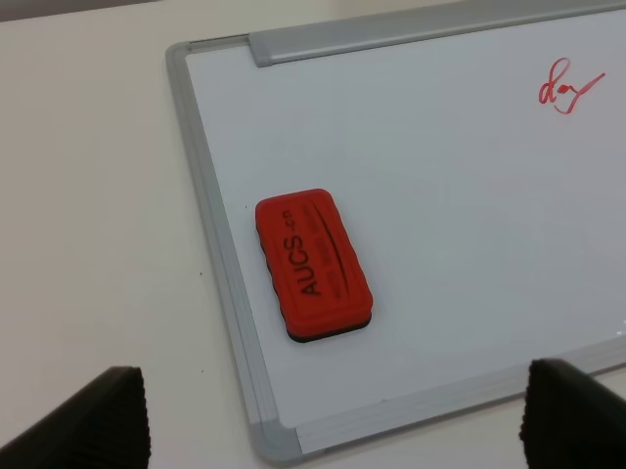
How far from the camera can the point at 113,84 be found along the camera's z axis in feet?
1.755

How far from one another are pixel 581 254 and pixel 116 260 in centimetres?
32.9

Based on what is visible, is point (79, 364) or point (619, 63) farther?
point (619, 63)

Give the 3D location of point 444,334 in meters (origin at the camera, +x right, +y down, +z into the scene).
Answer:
(0.085, 0.067, 0.385)

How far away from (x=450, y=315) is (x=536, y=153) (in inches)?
7.13

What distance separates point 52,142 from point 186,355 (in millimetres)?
230

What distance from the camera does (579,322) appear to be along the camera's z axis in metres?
0.394

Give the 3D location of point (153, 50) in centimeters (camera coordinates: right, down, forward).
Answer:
(-15.1, -17.1, 56.8)

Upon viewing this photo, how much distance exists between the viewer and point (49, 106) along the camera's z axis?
0.515m

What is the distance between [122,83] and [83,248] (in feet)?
0.606

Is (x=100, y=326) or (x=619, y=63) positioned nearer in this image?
(x=100, y=326)

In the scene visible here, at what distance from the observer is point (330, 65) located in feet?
1.844

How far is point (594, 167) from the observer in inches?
19.15

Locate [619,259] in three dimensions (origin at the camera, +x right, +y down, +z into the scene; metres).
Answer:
(0.219, 0.021, 0.429)

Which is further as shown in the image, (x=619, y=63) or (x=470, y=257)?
(x=619, y=63)

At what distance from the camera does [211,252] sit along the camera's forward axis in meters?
0.423

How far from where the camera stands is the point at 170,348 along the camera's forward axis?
1.229 ft

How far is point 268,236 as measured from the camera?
409 mm

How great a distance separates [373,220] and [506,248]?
97 millimetres

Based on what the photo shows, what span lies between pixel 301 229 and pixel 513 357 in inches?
6.31

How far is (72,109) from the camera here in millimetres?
512
